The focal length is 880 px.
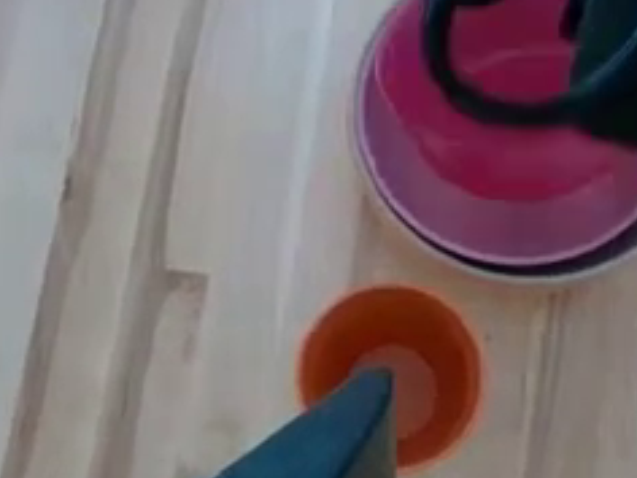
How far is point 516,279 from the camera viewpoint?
38.6 cm

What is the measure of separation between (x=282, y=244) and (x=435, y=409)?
5.29 inches

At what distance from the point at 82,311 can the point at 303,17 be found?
0.206m

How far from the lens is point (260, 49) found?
51.2 cm

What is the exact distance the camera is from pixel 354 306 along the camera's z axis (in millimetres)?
375

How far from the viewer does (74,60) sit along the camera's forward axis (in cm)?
51.9

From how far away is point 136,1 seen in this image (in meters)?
0.525

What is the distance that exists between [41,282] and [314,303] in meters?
0.146

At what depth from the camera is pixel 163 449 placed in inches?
18.16

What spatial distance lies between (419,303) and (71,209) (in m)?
0.221

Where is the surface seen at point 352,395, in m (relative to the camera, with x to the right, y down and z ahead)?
(0.004, 0.017, 0.095)

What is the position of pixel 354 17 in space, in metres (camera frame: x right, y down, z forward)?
(0.023, -0.128, 0.512)

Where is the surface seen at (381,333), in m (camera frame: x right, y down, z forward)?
(0.030, 0.043, 0.398)

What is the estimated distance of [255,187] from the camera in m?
0.492

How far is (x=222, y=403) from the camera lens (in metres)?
0.465

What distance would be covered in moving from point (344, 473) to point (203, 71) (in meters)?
0.457

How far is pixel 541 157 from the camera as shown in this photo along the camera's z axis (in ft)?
1.435

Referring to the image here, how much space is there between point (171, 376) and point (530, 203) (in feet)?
0.681
